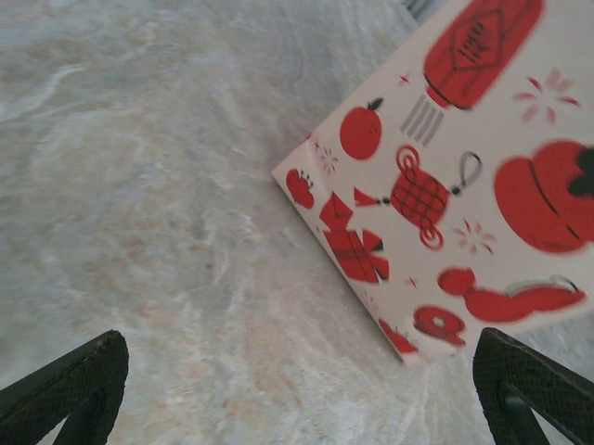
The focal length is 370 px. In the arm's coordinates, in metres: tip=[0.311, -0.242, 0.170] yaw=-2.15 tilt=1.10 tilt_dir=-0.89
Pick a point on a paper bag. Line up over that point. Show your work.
Paper bag: pixel (436, 232)
Spot straight below the gripper: (160, 398)
Error right in the picture ≈ 0.128 m
Error up in the picture ≈ 0.092 m
Picture right, in the arm's axes = (cos(yaw), sin(yaw)) = (cos(-2.15), sin(-2.15)) = (-0.547, -0.837)
Picture up, in the arm's axes = (-sin(yaw), cos(yaw)) = (0.837, -0.547)
Move = error right * picture right + error up * picture up = 0.128 * (-0.547, -0.837) + 0.092 * (0.837, -0.547) = (0.007, -0.157) m
Goal = tip + move = (0.311, -0.242) + (0.007, -0.157) = (0.318, -0.399) m
Distance to move = sqrt(0.007^2 + (-0.157)^2) = 0.157 m
Lined up to begin with (within 0.02 m)? 0.157 >= 0.02, so no
